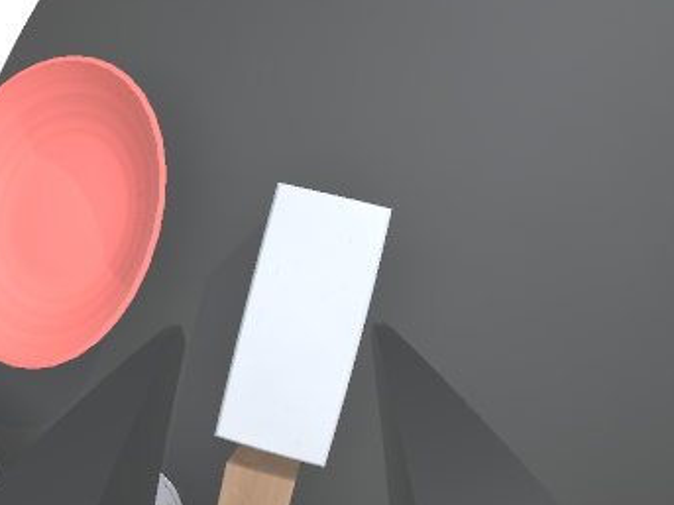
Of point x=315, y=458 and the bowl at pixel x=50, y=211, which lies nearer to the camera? Point x=315, y=458.
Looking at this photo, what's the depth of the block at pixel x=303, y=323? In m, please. 0.169m.
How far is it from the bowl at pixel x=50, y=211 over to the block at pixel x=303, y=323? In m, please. 0.163m.
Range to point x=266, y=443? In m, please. 0.163m.
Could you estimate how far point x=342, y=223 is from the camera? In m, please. 0.172m.
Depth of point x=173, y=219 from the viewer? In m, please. 0.205m.
